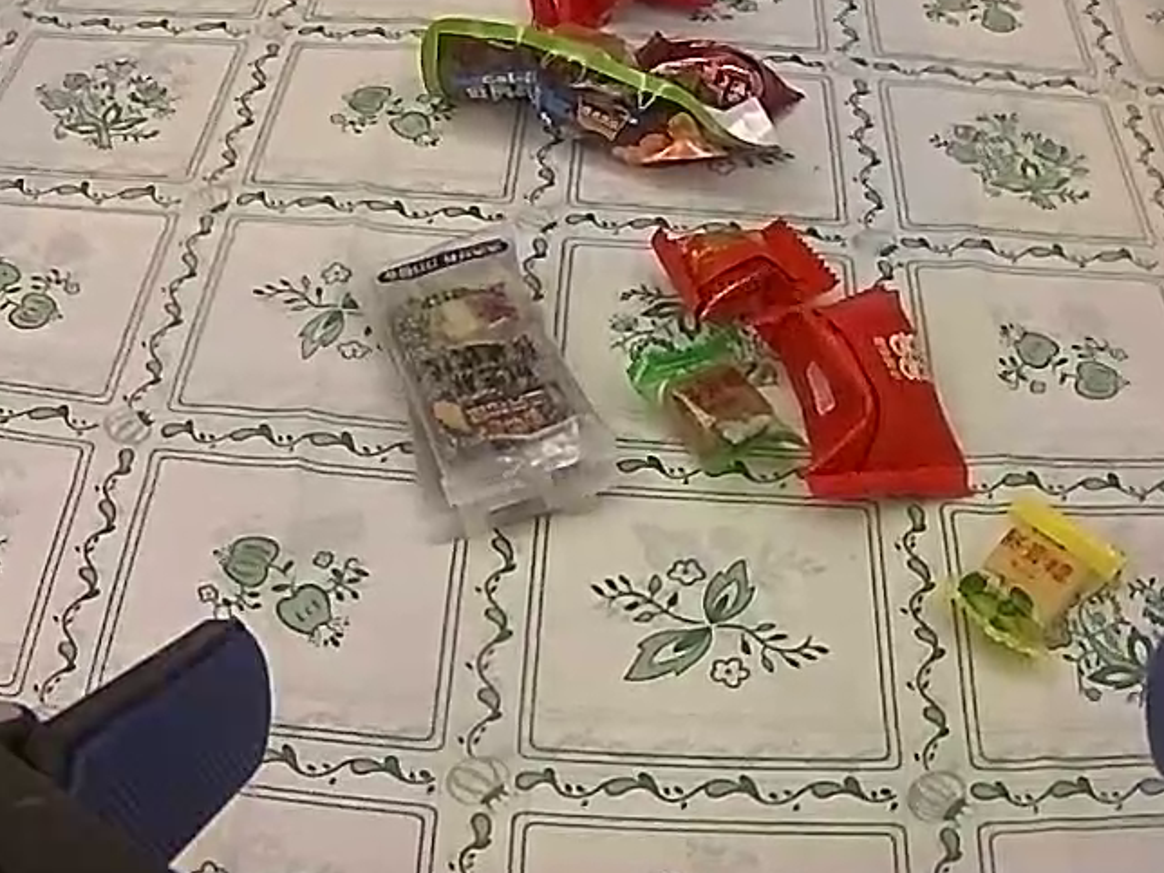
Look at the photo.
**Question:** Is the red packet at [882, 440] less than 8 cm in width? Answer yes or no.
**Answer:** Yes.

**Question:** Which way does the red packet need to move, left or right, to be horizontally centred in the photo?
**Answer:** Left.

